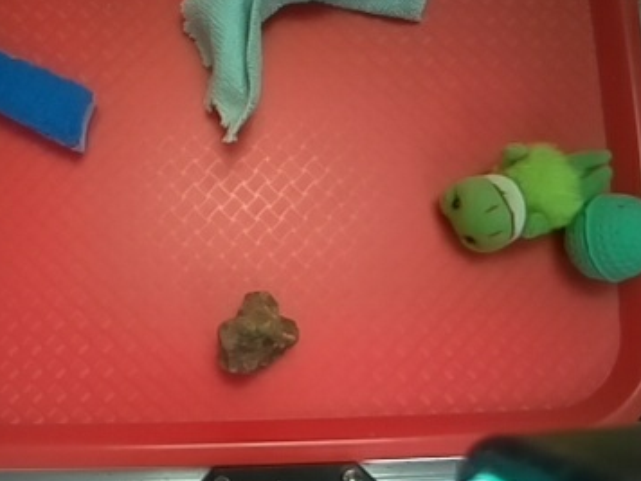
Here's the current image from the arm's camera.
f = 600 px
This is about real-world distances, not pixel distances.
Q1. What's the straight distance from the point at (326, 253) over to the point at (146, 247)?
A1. 8.4cm.

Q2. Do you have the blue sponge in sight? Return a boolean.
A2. True

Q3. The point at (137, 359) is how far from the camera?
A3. 26.0cm.

